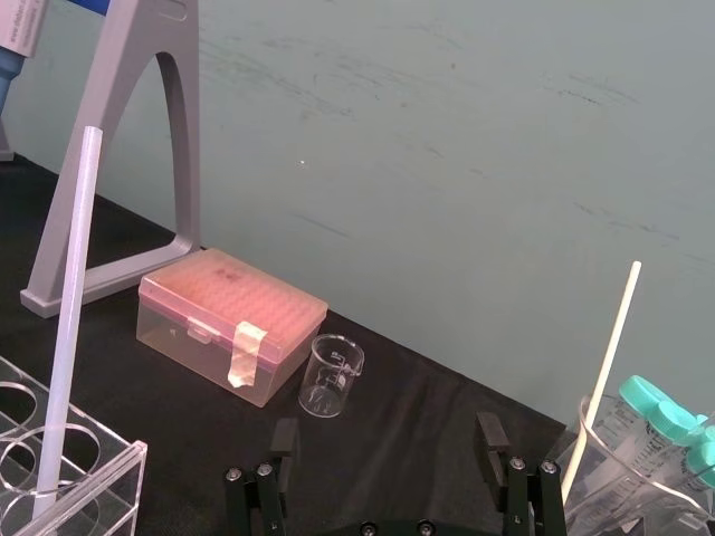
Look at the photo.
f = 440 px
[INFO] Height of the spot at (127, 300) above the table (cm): 0.0
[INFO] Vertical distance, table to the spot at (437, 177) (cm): 11.6
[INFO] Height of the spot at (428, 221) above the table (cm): 4.9
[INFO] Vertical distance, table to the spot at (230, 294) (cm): 5.2
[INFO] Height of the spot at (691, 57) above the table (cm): 35.7
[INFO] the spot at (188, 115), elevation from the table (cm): 15.0
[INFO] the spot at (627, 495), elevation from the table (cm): 7.1
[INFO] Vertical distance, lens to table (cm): 23.5
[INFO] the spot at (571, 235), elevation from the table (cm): 11.3
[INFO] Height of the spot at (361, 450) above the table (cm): 0.0
